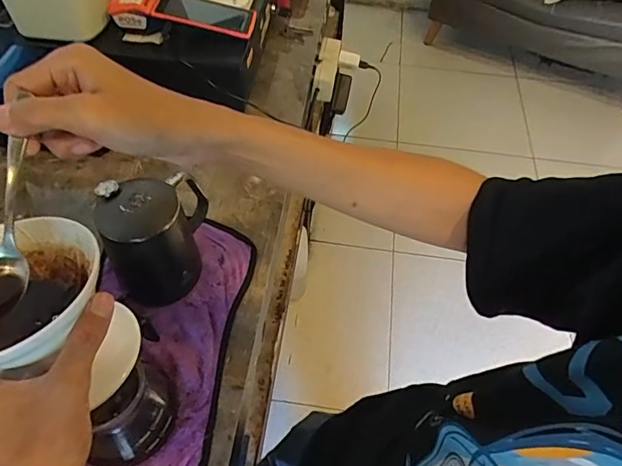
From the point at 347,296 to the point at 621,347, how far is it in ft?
4.38

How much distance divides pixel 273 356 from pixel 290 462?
40.4 cm

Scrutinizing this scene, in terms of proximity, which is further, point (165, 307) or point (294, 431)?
point (294, 431)

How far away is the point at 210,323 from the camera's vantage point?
55.5cm

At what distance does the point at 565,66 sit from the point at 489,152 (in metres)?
0.67

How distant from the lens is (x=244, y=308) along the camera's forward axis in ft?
1.91

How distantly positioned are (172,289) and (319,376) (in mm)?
1019

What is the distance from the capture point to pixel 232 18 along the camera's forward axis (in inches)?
32.79

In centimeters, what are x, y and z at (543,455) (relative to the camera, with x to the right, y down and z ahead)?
(11.2, 10.7, 22.7)

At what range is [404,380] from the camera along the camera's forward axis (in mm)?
1522

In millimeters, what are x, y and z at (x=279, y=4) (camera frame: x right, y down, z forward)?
(-64, -457, 938)

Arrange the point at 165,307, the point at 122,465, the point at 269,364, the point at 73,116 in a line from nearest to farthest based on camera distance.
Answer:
the point at 73,116 < the point at 122,465 < the point at 165,307 < the point at 269,364

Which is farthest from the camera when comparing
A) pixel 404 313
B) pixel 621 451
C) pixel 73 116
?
pixel 404 313

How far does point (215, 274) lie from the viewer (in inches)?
23.79

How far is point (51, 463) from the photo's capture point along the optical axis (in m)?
0.26

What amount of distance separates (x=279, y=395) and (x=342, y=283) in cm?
39.5

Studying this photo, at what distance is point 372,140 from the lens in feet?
6.98

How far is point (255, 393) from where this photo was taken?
0.97 metres

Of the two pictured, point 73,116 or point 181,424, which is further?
point 181,424

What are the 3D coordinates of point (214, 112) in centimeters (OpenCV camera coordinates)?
(-6.2, -7.8, 30.4)

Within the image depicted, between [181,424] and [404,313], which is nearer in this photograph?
[181,424]

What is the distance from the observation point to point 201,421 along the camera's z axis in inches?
19.45

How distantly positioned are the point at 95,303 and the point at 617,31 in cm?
265.2
